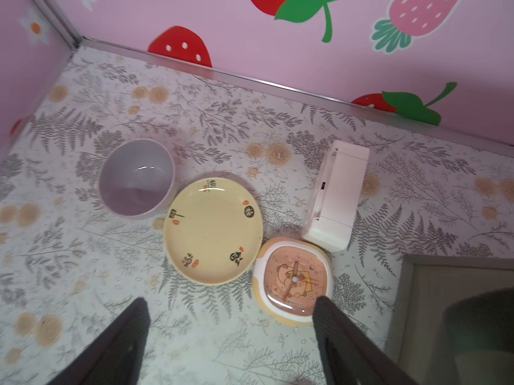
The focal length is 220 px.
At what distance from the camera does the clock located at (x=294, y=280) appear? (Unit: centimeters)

28.2 centimeters

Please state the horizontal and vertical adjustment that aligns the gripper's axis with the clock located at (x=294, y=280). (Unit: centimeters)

right by 8.0 centimeters, down by 13.8 centimeters

